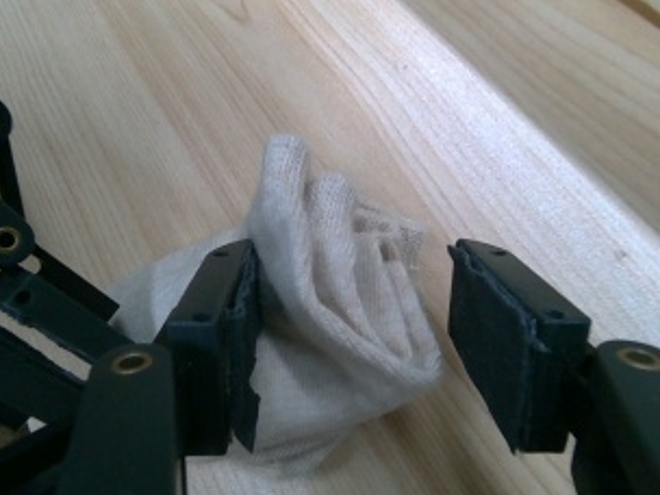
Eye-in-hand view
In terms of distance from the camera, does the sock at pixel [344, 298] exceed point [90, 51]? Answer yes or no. no
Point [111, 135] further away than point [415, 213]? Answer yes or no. yes
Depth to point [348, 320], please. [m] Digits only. 0.084
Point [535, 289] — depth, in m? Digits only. 0.076
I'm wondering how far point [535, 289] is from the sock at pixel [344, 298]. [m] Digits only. 0.031
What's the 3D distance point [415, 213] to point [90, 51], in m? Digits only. 0.141
